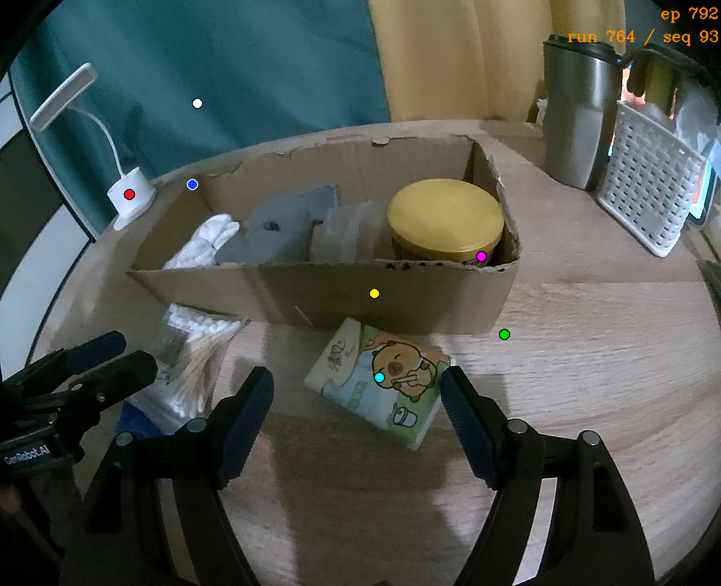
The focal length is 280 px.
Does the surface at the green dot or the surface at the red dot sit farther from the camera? That would be the surface at the red dot.
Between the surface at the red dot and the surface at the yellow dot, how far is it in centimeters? I'd say 53.5 cm.
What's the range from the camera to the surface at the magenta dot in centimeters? Somewhere near 10.9 cm.
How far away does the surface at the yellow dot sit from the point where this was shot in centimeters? Looks like 12.6 cm.
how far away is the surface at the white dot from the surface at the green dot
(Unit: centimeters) Estimated: 56.8 cm.
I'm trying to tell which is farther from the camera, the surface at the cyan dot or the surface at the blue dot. The surface at the blue dot, by depth.
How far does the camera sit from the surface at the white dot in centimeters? That's 35.3 cm.
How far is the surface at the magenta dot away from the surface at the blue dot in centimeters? Best guess: 25.5 cm.
